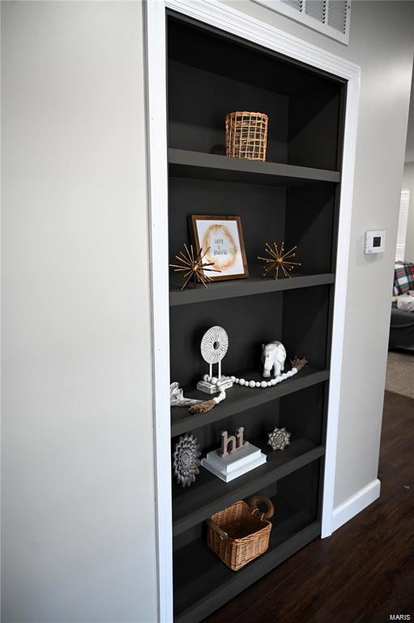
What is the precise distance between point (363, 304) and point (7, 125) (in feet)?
5.29

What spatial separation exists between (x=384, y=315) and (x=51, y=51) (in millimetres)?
1807

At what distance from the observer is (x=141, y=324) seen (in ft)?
3.94

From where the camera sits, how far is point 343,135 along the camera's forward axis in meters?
1.65

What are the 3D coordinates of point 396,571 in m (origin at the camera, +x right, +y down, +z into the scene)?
(0.84, 1.15, 1.80)

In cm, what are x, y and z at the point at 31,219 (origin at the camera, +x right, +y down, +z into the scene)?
(-42, -22, 97)

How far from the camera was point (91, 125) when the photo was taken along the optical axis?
1028 mm

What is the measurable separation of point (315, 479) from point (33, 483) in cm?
137

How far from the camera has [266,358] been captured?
174 cm

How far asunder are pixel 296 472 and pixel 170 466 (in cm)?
95

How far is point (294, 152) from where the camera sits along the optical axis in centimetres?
185

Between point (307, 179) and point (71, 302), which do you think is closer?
point (71, 302)

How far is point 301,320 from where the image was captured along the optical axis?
6.31 feet

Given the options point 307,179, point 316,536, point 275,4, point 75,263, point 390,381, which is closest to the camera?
point 75,263

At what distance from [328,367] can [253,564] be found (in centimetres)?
90

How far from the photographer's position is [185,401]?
1491 mm

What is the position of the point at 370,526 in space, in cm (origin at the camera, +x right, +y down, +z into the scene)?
(84, 110, 209)

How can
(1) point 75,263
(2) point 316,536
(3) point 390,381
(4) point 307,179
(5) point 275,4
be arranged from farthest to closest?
(3) point 390,381 → (2) point 316,536 → (4) point 307,179 → (5) point 275,4 → (1) point 75,263

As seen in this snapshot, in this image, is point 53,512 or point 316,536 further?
point 316,536

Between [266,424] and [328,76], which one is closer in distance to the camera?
[328,76]

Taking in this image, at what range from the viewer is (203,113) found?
5.16ft

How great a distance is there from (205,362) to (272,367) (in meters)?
0.31

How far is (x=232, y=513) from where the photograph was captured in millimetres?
1899
